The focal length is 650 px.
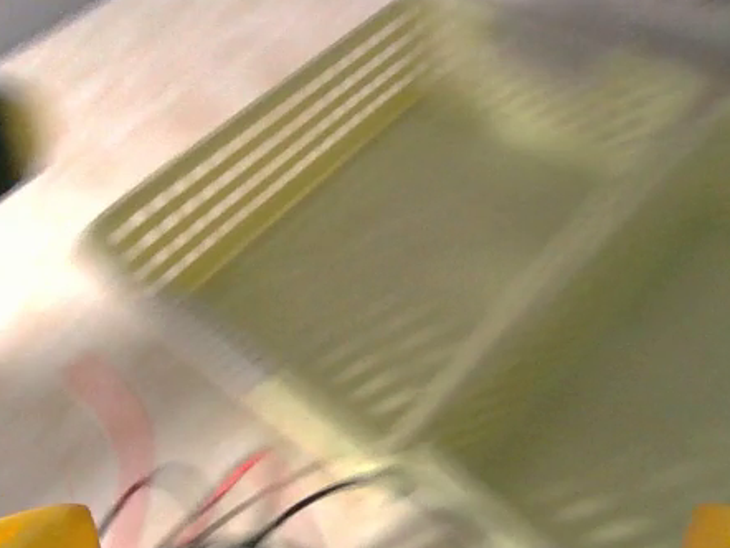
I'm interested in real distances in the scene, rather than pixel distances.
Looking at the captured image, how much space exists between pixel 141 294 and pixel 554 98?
0.288 m

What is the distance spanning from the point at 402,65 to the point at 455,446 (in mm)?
298

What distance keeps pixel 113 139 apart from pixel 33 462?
269 mm

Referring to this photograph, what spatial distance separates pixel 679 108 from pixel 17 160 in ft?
1.072

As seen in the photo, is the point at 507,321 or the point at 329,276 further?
the point at 329,276

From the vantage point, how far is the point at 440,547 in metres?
0.303

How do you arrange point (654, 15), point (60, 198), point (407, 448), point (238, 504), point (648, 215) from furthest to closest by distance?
point (654, 15) > point (60, 198) > point (648, 215) > point (238, 504) > point (407, 448)

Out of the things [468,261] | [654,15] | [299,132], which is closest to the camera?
[468,261]

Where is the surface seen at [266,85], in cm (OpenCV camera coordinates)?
(-8.1, -15.7, 54.7)

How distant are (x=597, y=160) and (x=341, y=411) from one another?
0.241 metres

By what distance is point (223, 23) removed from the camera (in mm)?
611

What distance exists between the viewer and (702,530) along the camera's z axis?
0.283ft

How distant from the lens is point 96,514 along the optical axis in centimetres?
33.2

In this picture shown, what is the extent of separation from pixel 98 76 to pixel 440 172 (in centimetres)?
32.9

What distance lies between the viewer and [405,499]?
0.319 m

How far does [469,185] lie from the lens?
1.452 feet

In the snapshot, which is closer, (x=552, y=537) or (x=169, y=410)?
(x=552, y=537)

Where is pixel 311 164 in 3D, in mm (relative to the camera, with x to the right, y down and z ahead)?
(-36, -75, 451)

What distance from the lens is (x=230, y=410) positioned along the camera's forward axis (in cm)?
36.1

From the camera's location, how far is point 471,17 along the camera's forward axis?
0.435m

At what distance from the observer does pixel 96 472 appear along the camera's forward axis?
347mm

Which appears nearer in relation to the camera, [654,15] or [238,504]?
[238,504]

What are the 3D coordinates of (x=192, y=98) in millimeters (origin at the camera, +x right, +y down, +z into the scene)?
(-142, -145, 545)
